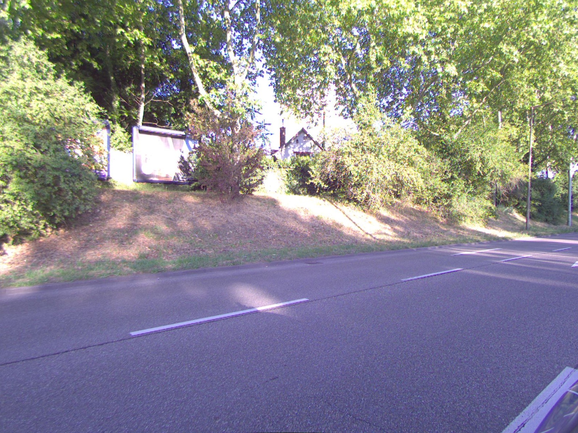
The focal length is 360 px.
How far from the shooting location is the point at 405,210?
2430cm

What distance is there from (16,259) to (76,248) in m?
1.54

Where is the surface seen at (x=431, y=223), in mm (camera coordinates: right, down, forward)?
(9202, 450, 23130)

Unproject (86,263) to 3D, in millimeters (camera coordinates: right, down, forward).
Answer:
(-5045, 1134, 8983)

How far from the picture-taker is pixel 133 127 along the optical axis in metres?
18.8

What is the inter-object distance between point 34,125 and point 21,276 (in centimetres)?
396

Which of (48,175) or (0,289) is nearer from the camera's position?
(0,289)

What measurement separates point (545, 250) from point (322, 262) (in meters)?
10.6

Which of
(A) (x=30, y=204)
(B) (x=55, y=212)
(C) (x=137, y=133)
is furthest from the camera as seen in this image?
(C) (x=137, y=133)

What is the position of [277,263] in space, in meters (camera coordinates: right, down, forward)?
(-0.32, 1.36, 10.65)

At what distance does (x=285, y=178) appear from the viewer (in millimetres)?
25326

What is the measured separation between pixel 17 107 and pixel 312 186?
1993cm

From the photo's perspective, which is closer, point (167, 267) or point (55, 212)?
point (167, 267)

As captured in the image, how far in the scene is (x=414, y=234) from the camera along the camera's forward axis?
19.1 m

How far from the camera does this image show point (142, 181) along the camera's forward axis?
19.3 meters

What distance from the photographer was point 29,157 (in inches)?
340

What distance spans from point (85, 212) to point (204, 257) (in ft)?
16.4

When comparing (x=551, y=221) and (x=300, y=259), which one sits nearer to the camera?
(x=300, y=259)

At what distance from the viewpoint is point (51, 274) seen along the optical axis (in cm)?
771

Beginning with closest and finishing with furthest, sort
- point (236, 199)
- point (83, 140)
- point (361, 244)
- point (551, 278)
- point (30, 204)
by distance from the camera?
1. point (551, 278)
2. point (30, 204)
3. point (83, 140)
4. point (361, 244)
5. point (236, 199)

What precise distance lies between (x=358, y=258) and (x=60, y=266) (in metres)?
8.46

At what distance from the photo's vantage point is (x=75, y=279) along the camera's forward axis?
751 centimetres

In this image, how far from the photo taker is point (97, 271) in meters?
8.04
